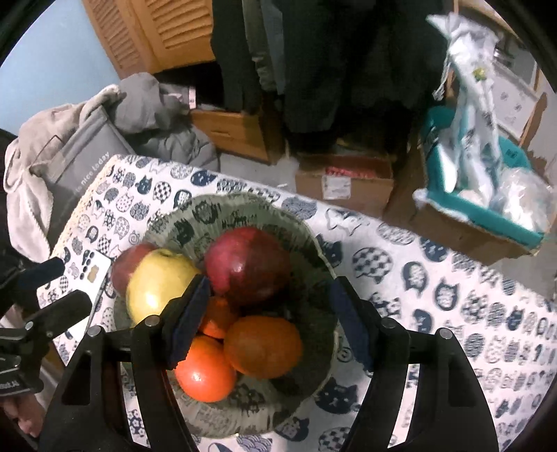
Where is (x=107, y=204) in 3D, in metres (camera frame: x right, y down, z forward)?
(-0.309, -0.040, 0.325)

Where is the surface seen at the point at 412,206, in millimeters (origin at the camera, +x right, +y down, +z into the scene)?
(278, -37, 351)

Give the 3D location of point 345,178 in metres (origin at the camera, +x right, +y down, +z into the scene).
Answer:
(0.195, -0.119, 0.515)

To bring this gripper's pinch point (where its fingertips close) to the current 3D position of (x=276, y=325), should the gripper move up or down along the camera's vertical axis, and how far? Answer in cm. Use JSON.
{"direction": "down", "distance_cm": 3.9}

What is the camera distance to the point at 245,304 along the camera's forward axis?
179 mm

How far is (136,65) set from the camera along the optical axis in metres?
0.562

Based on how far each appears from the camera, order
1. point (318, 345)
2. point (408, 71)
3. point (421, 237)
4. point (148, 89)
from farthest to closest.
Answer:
1. point (148, 89)
2. point (408, 71)
3. point (421, 237)
4. point (318, 345)

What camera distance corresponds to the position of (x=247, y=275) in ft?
0.538

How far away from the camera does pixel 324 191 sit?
558 mm

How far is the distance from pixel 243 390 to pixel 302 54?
1.490ft

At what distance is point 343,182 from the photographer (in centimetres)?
52.4

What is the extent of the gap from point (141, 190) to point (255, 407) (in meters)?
0.360

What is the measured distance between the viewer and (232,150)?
0.798m

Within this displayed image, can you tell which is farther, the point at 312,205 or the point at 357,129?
the point at 357,129

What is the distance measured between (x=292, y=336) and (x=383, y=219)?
1.758 feet

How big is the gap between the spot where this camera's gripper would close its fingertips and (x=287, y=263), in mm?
58

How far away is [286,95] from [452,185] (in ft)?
1.147

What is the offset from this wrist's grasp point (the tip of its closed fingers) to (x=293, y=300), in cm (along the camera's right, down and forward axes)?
(2.3, 3.8, 7.3)

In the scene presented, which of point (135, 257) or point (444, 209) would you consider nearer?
point (135, 257)

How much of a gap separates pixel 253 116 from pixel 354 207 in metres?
0.405

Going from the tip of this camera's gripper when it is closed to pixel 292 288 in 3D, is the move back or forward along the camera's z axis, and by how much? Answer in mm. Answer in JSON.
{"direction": "forward", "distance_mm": 80}

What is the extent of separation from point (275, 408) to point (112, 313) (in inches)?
10.19

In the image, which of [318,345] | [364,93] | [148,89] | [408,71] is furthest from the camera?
[148,89]

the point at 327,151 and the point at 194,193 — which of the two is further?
the point at 327,151

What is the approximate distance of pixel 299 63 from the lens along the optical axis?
10.90 inches

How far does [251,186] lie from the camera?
0.271m

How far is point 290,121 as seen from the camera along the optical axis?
1.267 ft
